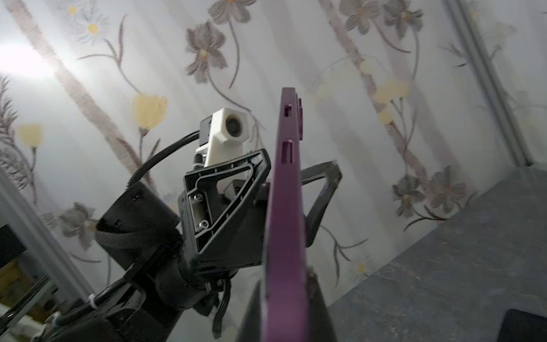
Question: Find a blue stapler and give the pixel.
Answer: No blue stapler in view.

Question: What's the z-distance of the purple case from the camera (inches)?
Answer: 3.3 inches.

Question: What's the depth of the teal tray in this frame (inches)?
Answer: Teal tray not visible.

